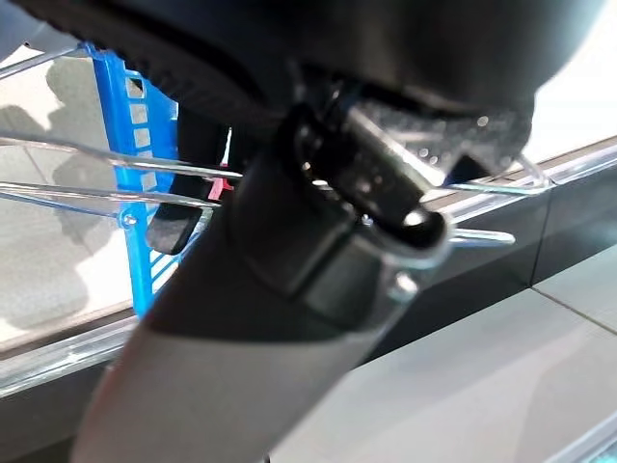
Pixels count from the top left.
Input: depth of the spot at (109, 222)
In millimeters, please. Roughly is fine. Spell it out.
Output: Five hundred seven millimetres
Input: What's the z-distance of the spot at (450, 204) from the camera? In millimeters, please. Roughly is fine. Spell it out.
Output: Six hundred millimetres
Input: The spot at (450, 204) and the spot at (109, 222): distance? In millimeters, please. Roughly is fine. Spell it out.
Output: Six hundred forty-three millimetres
